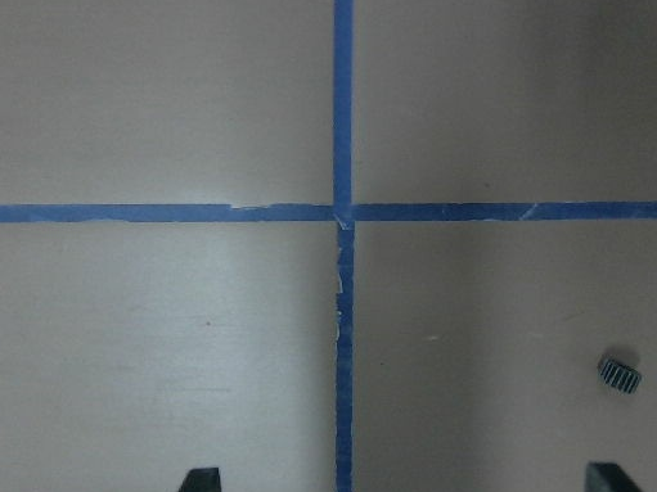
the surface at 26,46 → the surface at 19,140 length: 50 mm
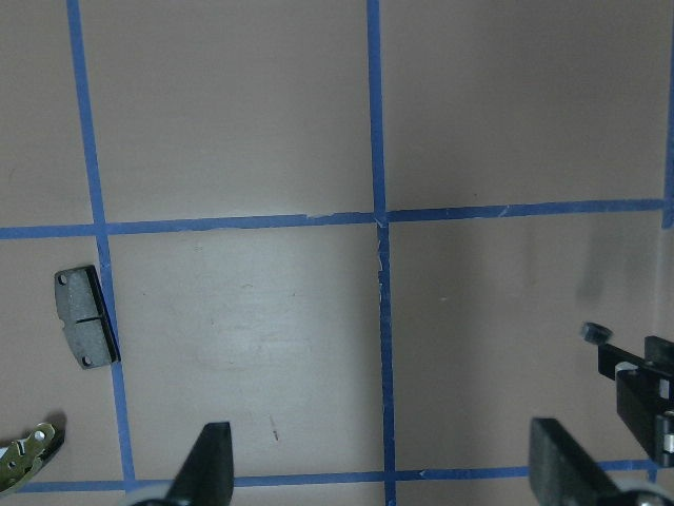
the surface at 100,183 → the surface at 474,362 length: 357 mm
